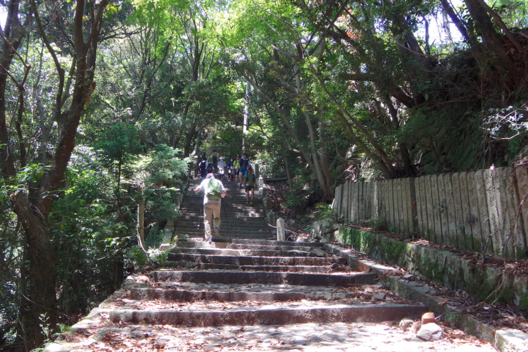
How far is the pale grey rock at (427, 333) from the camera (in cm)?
422.7
